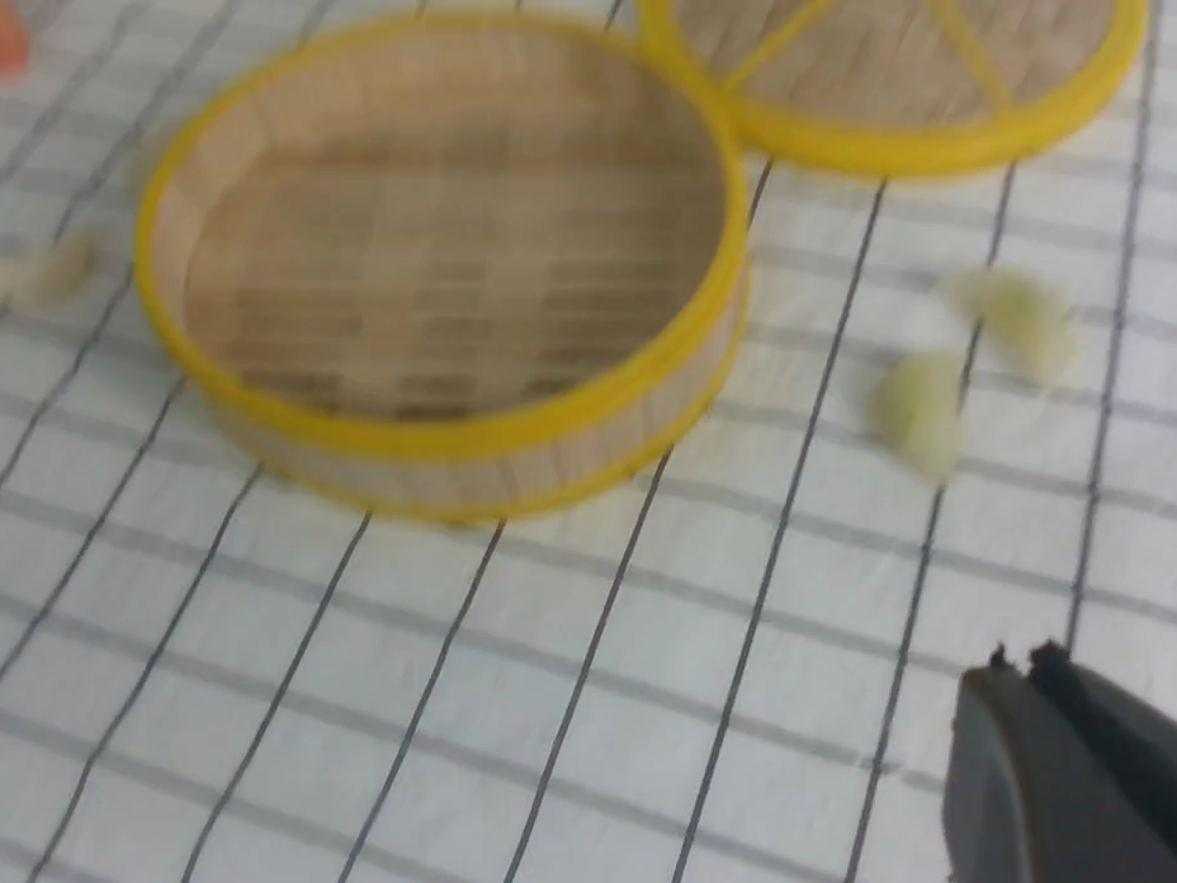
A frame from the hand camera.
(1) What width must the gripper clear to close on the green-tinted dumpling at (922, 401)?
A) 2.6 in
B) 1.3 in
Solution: B) 1.3 in
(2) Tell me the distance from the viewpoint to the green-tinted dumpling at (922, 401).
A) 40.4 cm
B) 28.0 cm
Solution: A) 40.4 cm
